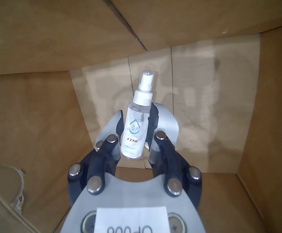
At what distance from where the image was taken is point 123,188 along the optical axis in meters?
0.06

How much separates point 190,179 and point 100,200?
56 millimetres

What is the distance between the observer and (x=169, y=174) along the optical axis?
0.215ft

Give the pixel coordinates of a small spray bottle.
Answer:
(138, 110)

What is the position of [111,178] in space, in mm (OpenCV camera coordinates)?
(-14, 40, 65)

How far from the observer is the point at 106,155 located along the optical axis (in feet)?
0.25

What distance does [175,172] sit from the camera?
0.216 feet

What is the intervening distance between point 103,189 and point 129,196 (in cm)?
1.5

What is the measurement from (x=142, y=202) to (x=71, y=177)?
45mm

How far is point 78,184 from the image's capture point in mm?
64

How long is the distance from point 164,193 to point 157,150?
3.3cm

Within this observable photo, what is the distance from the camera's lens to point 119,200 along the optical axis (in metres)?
0.06

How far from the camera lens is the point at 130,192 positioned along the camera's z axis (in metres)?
0.06

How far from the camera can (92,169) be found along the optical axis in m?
0.07

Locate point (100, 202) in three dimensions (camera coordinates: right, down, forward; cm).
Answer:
(-1.9, 4.8, 5.6)
